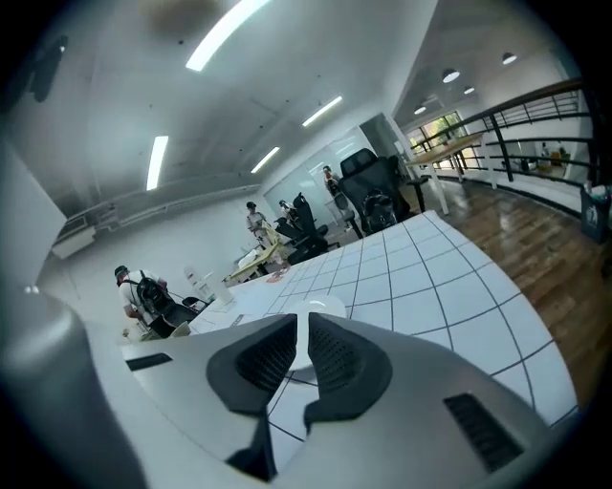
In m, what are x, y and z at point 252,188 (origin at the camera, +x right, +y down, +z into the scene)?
(-2.041, -2.130, 5.479)

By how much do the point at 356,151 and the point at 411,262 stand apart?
16.081 feet

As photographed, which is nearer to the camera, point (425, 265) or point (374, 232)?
point (425, 265)

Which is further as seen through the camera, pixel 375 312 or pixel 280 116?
pixel 280 116

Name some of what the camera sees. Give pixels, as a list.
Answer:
- plate [320, 310]

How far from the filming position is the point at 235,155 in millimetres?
4192

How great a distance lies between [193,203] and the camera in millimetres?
3429

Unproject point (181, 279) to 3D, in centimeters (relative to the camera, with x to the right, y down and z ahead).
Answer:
(-287.1, 89.6, 274.8)

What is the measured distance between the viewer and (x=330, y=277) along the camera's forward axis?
14.60 inches

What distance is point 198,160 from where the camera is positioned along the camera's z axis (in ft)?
10.69

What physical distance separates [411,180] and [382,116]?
4.60 m

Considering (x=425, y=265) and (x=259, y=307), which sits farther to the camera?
(x=259, y=307)

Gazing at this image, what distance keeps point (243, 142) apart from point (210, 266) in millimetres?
3848

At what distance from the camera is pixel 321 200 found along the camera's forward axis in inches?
193.72

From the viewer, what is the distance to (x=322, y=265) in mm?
467

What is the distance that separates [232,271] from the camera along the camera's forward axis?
12.672ft

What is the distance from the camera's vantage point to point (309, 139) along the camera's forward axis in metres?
4.24

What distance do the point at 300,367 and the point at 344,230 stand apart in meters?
3.31
